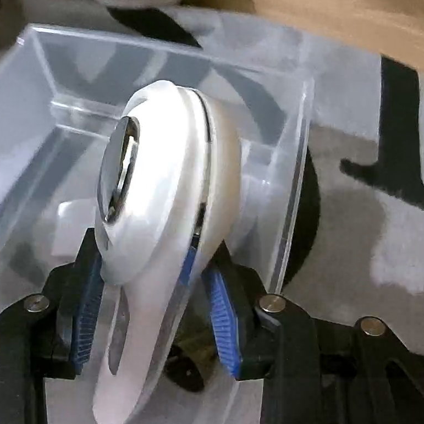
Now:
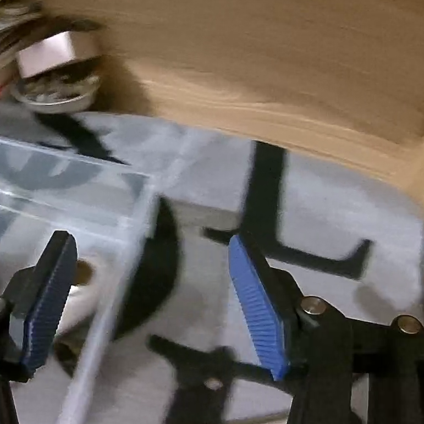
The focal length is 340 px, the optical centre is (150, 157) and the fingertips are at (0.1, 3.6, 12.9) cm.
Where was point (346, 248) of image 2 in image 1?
out of view
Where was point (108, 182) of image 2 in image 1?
[215, 94]
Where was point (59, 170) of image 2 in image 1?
[151, 74]
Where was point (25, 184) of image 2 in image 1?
[103, 96]
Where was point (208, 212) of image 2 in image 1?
[342, 139]
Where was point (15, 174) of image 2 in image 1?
[88, 83]
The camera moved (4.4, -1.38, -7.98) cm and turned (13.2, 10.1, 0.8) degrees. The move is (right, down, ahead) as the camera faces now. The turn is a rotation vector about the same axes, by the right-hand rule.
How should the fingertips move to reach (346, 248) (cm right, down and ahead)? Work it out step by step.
Same point in image 1: out of view, so can't triangulate
Estimated depth ≈ 28.5 cm
Right of the camera ≈ 19.2 cm
Down from the camera ≈ 8.9 cm
From the fingertips = (right, down, depth) − fingertips = (19.2, 8.9, 28.5) − (0.1, 3.6, 12.9) = (19.1, 5.3, 15.6) cm
Between the fingers? no
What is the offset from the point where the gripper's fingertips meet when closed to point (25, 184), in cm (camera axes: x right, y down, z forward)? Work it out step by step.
Same point in image 1: (103, 96)
Lens distortion: too large to triangulate
Estimated depth ≈ 28.9 cm
Right of the camera ≈ -11.2 cm
Down from the camera ≈ 2.4 cm
From the fingertips = (right, down, depth) − fingertips = (-11.2, 2.4, 28.9) − (0.1, 3.6, 12.9) = (-11.3, -1.2, 16.0) cm
Between the fingers? no
